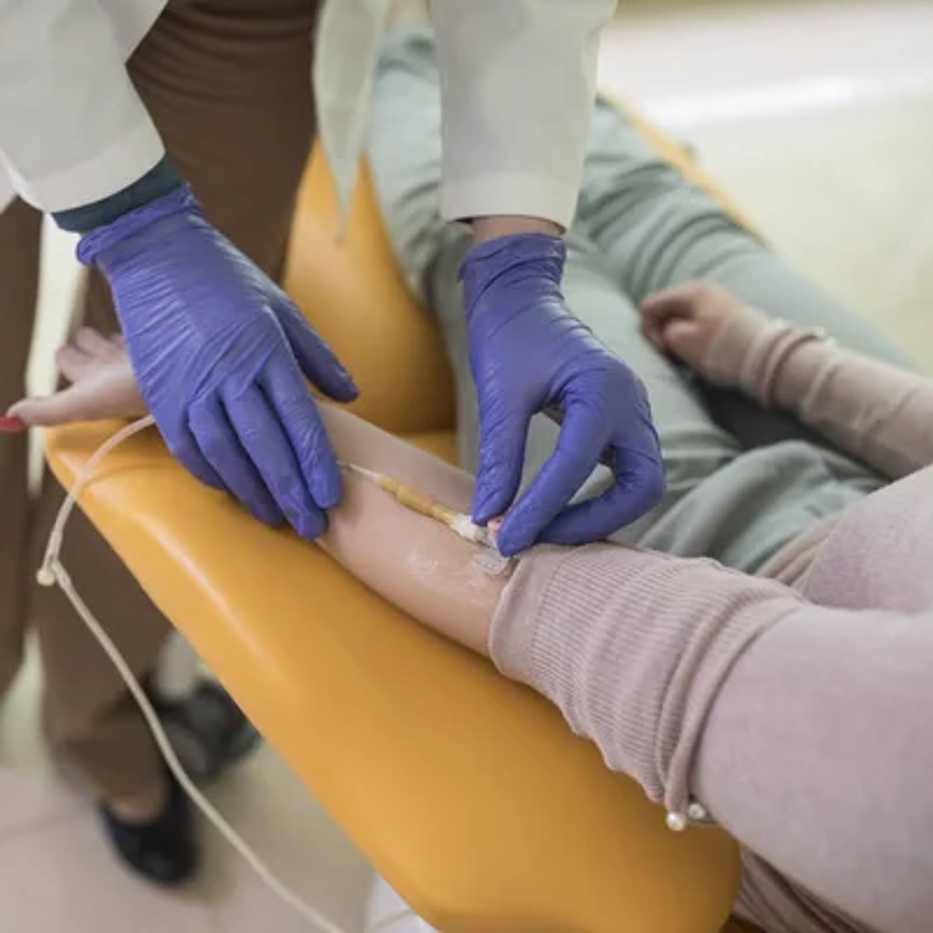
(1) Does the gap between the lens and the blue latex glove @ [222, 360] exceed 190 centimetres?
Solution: no
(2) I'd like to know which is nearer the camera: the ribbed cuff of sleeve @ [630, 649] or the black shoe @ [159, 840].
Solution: the ribbed cuff of sleeve
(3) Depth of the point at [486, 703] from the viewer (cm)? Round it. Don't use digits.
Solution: ninety-six centimetres
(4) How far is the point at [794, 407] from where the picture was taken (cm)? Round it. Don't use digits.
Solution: one hundred twenty-one centimetres
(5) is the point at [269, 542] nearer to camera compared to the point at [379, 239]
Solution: yes
